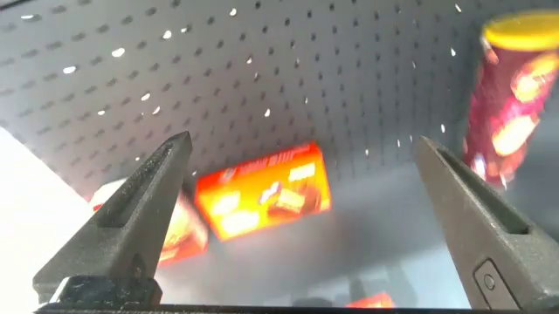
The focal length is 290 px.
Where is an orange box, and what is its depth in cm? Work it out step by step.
Location: (260, 194)
Endpoints: (203, 212), (326, 174)
Span in the image = sqrt((326 - 203)^2 + (212 - 174)^2) = 129 px
Physical span: about 17.7 cm
Distance = focal length * physical span / span in the image = 290 * 17.7 / 129 = 39.8 cm
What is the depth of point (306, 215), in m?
0.441
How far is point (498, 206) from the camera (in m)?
0.080
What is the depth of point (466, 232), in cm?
8.4
